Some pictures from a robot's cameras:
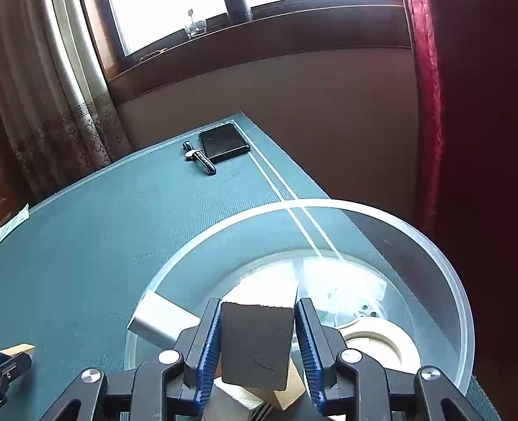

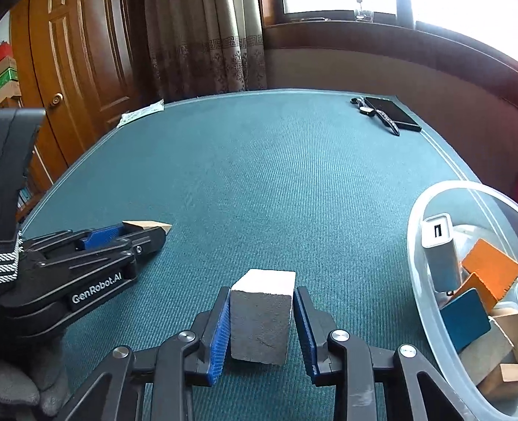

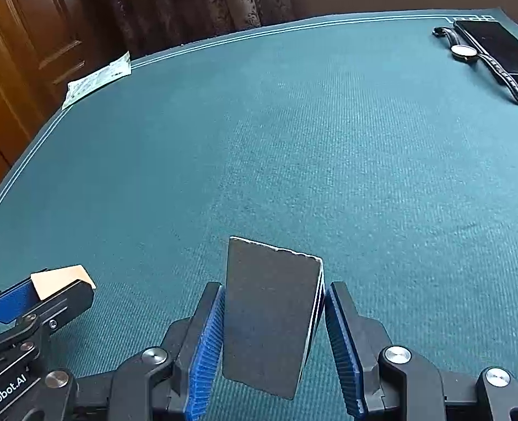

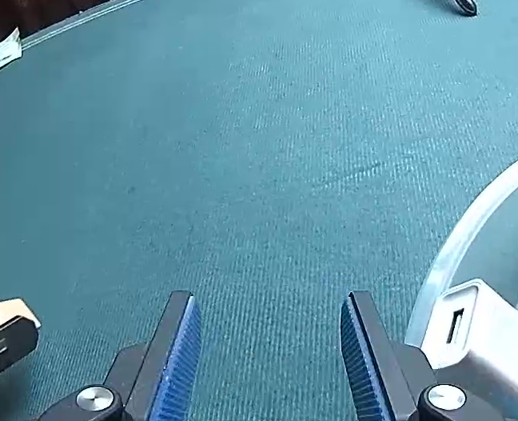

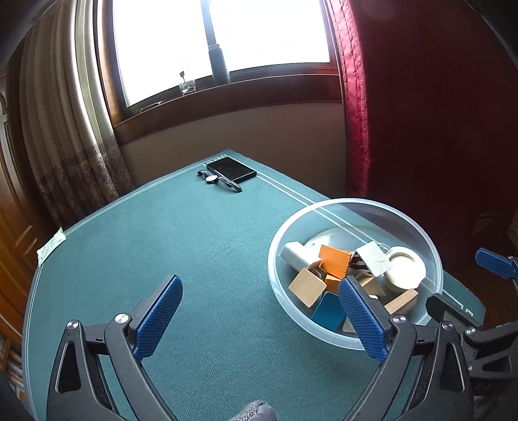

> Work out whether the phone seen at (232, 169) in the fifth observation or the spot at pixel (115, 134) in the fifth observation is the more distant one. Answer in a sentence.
Given the phone seen at (232, 169) in the fifth observation and the spot at pixel (115, 134) in the fifth observation, the farther one from the lens is the spot at pixel (115, 134) in the fifth observation.
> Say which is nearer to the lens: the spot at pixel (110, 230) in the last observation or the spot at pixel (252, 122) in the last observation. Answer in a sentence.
Of the spot at pixel (110, 230) in the last observation and the spot at pixel (252, 122) in the last observation, the lower depth value goes to the spot at pixel (110, 230) in the last observation.
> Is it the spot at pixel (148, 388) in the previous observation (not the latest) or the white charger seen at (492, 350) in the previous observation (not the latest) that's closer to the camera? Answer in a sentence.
In the depth comparison of the spot at pixel (148, 388) in the previous observation (not the latest) and the white charger seen at (492, 350) in the previous observation (not the latest), the closer one is the spot at pixel (148, 388) in the previous observation (not the latest).
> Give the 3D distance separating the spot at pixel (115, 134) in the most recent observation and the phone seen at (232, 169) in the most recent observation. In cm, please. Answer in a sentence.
The direct distance between the spot at pixel (115, 134) in the most recent observation and the phone seen at (232, 169) in the most recent observation works out to 71.9 cm.
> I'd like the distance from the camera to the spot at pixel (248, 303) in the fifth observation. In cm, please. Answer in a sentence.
The camera is separated from the spot at pixel (248, 303) in the fifth observation by 21.8 cm.
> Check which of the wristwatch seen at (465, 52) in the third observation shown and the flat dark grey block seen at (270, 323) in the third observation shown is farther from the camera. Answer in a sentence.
When the wristwatch seen at (465, 52) in the third observation shown and the flat dark grey block seen at (270, 323) in the third observation shown are compared by camera distance, the farther is the wristwatch.
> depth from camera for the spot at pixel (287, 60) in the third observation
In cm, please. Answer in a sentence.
The spot at pixel (287, 60) in the third observation lies at roughly 38.2 cm from the camera.
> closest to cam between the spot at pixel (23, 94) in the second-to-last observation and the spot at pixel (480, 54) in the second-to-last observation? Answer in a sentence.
Comparing how far the spot at pixel (23, 94) in the second-to-last observation and the spot at pixel (480, 54) in the second-to-last observation are from the camera, the nearer is the spot at pixel (480, 54) in the second-to-last observation.
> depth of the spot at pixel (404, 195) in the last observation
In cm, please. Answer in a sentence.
Relative to the camera, the spot at pixel (404, 195) in the last observation sits at a depth of 49.6 cm.
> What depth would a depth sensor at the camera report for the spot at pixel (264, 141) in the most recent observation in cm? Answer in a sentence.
The spot at pixel (264, 141) in the most recent observation lies at roughly 73.4 cm from the camera.
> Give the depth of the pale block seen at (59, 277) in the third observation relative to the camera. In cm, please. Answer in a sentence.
In camera coordinates, the pale block seen at (59, 277) in the third observation has a depth of 18.7 cm.
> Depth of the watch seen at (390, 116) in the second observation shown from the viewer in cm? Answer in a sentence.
The estimated depth of the watch seen at (390, 116) in the second observation shown from the camera is 34.5 cm.
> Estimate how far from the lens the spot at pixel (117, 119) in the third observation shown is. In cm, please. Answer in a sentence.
The spot at pixel (117, 119) in the third observation shown appears at a camera distance of 40.7 cm.
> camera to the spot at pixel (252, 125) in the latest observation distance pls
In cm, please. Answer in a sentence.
The z-distance from the camera to the spot at pixel (252, 125) in the latest observation is 70.2 cm.
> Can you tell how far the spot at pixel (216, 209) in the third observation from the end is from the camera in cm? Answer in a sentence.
The distance between the lens and the spot at pixel (216, 209) in the third observation from the end is 24.7 cm.
